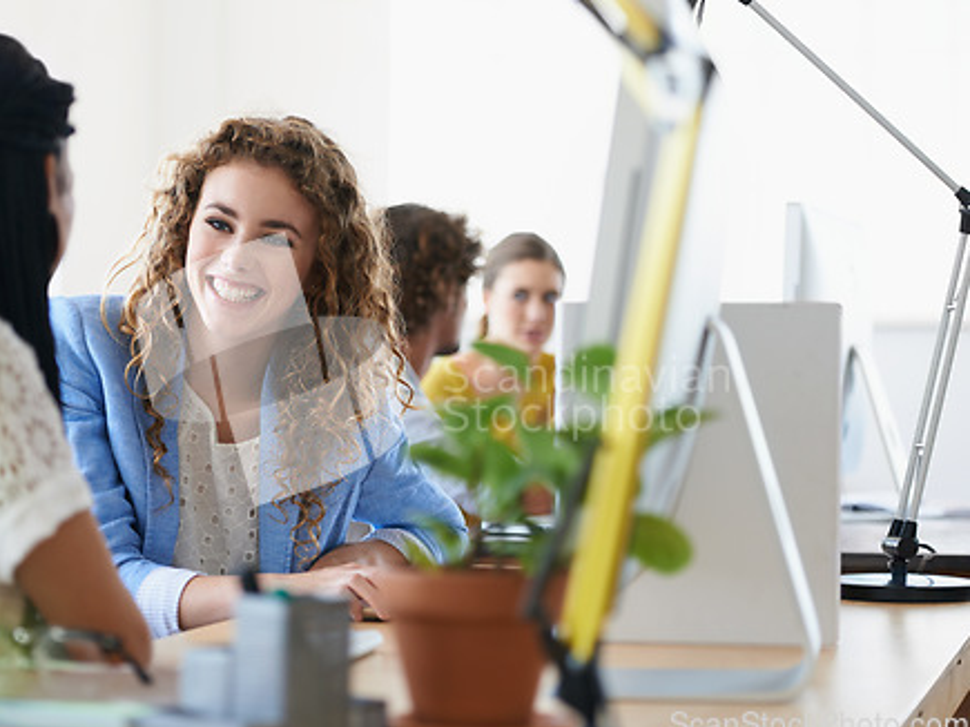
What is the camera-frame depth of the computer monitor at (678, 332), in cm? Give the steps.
Opposite edges: (715, 72), (641, 509)
Real size parallel to the image plane: about 31.4 cm
Apparent size = sqrt((715 - 641)^2 + (509 - 72)^2) = 443 px
Focal length: about 2940 px
Distance = focal length * real size / apparent size = 2940 * 31.4 / 443 = 208.4 cm
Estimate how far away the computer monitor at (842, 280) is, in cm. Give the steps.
Opposite edges: (836, 217), (895, 491)
Real size parallel to the image plane: about 33.9 cm
Apparent size = sqrt((895 - 836)^2 + (491 - 217)^2) = 280 px
Distance = focal length * real size / apparent size = 2940 * 33.9 / 280 = 355.9 cm
